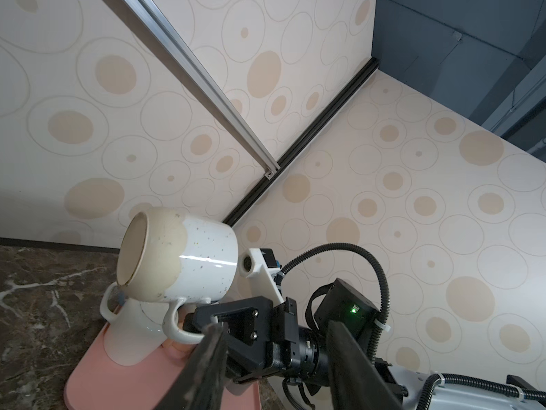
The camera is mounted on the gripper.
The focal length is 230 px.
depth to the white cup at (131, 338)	37 centimeters
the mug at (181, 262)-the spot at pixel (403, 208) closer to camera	the mug at (181, 262)
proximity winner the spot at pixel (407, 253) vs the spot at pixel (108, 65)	the spot at pixel (108, 65)
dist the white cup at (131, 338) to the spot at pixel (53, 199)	29 centimeters
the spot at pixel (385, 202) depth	72 centimeters
